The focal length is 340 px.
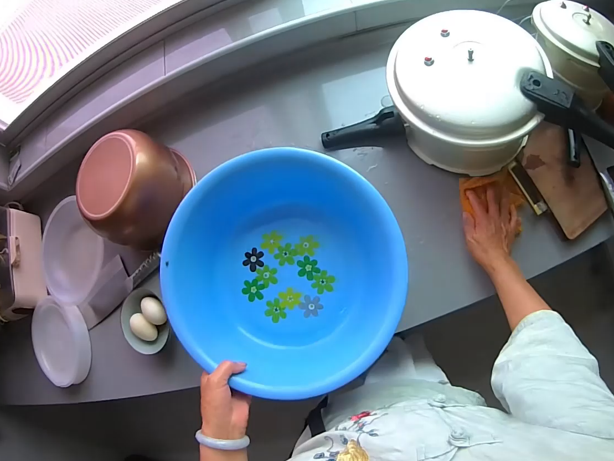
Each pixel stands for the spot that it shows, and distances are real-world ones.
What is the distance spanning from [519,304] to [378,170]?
349mm

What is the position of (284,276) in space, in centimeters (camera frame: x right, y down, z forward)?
(-3.7, 7.3, 54.7)

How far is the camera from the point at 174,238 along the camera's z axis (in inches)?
18.10

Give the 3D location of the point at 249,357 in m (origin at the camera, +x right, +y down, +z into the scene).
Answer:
(-0.087, 0.180, 0.465)

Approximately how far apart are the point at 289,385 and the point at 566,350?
35.4 centimetres

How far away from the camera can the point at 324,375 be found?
41.5cm

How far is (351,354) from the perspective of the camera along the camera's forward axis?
0.433 meters

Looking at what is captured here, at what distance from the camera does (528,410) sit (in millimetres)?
226

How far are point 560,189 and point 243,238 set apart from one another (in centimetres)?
57.7

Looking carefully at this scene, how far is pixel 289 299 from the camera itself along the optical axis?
1.771 ft

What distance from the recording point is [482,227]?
52.0 centimetres

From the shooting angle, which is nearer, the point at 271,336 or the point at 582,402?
the point at 582,402

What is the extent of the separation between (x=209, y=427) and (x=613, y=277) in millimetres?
1510

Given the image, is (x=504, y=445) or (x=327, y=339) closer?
(x=504, y=445)

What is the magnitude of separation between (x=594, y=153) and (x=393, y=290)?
0.507 meters

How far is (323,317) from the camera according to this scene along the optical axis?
530 mm

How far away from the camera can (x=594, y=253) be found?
990 mm

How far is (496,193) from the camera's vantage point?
0.539 metres

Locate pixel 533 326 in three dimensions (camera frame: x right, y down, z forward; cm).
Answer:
(29.5, 13.3, 37.2)

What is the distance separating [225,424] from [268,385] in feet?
0.261
